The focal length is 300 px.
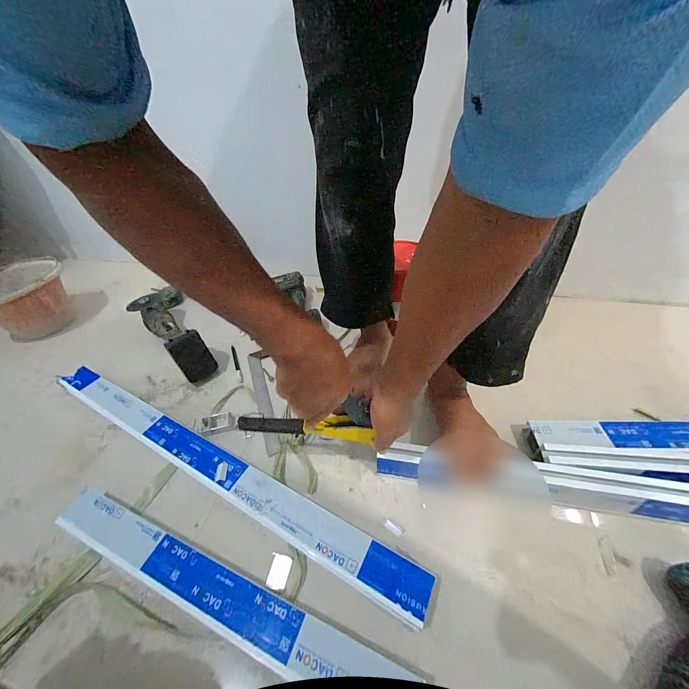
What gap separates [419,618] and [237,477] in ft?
1.098

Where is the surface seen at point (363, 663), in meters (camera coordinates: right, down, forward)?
(0.022, 0.370, 0.348)

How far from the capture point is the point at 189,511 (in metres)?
0.521

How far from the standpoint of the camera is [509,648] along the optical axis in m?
0.372

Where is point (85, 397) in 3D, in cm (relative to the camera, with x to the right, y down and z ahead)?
(-59.4, 12.2, 68.9)

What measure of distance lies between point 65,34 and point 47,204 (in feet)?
4.656

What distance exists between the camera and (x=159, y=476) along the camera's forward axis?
56.7cm

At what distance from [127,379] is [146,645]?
3.117 feet

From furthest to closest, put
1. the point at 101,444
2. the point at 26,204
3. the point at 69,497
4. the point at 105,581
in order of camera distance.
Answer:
the point at 26,204, the point at 101,444, the point at 69,497, the point at 105,581

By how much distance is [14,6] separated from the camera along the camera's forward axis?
164mm

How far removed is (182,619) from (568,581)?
1.750 feet

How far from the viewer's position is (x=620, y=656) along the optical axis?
1.174 ft

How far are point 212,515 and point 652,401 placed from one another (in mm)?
860

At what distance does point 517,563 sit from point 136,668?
0.524 meters

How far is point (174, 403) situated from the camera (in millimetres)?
696

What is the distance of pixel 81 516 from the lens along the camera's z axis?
489 millimetres

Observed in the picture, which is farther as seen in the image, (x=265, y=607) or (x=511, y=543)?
(x=511, y=543)

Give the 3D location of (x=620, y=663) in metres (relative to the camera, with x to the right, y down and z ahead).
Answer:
(0.325, 0.375, 0.354)

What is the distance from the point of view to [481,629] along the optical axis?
1.271 feet

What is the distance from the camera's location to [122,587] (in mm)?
441

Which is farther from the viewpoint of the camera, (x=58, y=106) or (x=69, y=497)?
(x=69, y=497)

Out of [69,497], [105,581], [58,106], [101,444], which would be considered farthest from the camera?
[101,444]

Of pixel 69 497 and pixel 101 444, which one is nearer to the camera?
pixel 69 497
